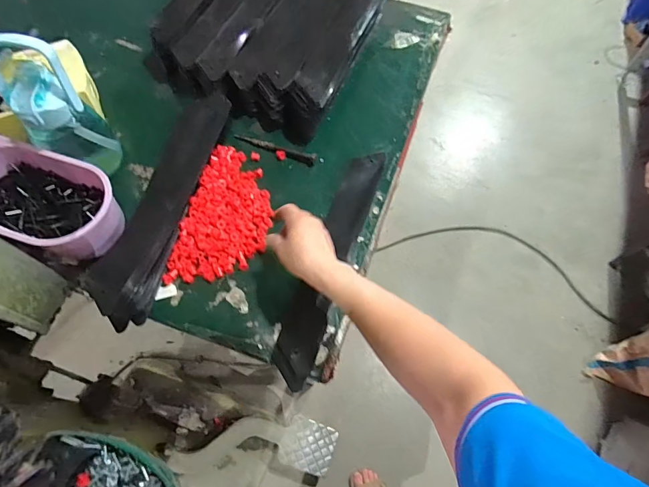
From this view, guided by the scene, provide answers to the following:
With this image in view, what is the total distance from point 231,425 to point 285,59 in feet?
3.33

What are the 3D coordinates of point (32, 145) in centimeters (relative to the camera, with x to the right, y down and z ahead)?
(-46.3, -15.4, 62.7)

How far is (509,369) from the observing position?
141.3 centimetres

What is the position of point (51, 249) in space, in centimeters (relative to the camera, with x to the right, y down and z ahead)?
(-42.2, 1.1, 60.2)

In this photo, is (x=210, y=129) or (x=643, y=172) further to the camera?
(x=643, y=172)

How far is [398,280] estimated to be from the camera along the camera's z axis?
1.57 meters

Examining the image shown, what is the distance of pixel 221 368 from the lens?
131.8cm

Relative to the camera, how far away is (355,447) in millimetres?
1186

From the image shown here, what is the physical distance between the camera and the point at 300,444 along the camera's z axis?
3.639 feet

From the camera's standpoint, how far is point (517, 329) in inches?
55.28

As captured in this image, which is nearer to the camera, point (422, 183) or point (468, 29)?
point (422, 183)

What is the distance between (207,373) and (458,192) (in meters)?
1.22

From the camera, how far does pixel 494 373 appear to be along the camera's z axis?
0.34 meters

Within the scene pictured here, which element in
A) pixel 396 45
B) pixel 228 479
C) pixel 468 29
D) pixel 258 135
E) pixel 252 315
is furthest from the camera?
pixel 468 29

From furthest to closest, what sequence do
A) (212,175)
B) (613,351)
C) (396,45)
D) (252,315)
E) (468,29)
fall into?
(468,29)
(613,351)
(396,45)
(212,175)
(252,315)

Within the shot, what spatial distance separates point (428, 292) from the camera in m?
1.55

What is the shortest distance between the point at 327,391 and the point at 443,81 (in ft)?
4.50

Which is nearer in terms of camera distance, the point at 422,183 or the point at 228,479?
the point at 228,479

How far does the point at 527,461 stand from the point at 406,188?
140.2cm

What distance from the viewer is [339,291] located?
1.434 ft

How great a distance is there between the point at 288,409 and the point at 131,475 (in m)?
0.83

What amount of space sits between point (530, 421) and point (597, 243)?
1471 millimetres

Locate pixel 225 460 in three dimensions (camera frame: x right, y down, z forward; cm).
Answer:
(-29.1, 64.1, 110.0)
